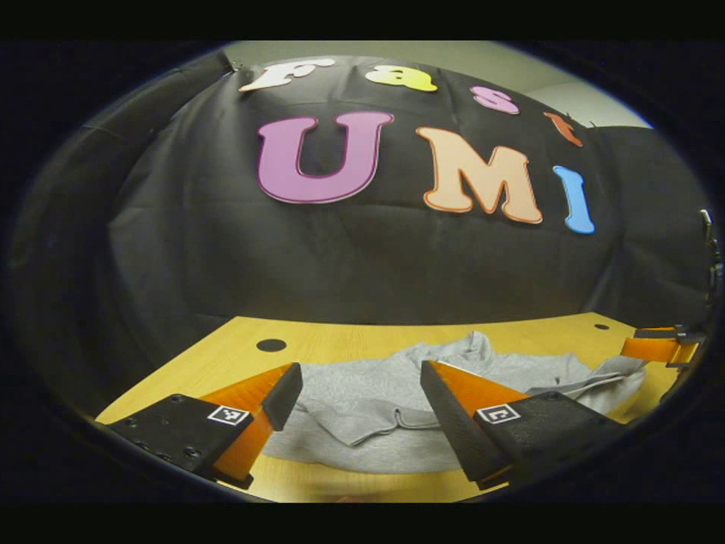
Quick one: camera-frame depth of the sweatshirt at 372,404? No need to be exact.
0.22 m from the camera.
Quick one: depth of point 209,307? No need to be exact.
0.48 m from the camera.
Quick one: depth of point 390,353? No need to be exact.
0.39 m from the camera.
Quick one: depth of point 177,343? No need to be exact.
0.48 m from the camera.
